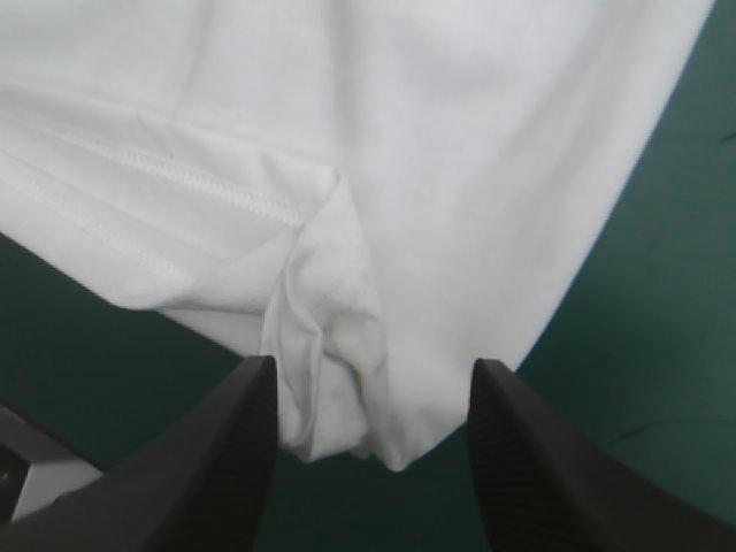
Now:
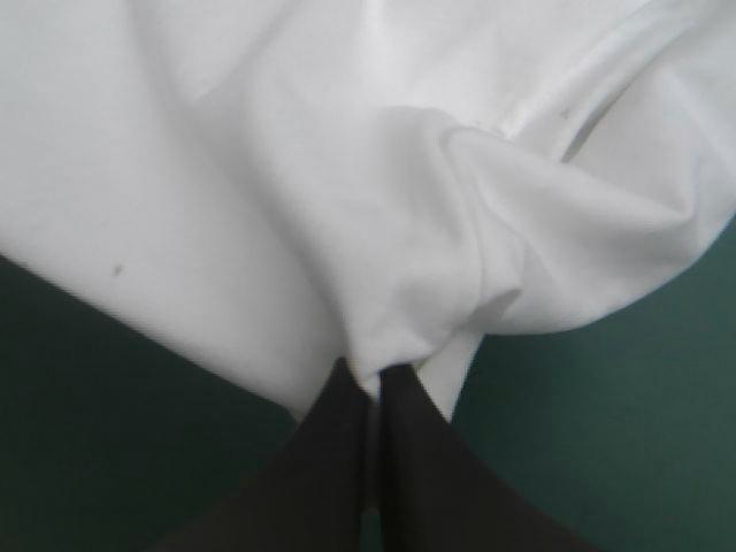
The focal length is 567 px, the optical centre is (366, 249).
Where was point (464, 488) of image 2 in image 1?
on the gripper
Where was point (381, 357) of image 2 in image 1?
moved
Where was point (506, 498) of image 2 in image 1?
on the gripper
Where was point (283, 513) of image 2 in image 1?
on the gripper
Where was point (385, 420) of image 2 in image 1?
on the gripper
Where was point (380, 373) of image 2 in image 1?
on the gripper
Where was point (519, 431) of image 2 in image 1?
out of view
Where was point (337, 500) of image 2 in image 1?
on the gripper
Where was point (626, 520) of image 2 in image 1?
out of view
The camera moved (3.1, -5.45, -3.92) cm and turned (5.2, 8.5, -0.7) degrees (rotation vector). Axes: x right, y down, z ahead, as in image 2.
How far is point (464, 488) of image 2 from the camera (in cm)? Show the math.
In image 1: it moves with the camera, so can't triangulate
Depth by eye ≈ 7.3 cm
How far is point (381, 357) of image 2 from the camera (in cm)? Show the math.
In image 1: it moved, so can't triangulate
Depth by eye ≈ 12.2 cm
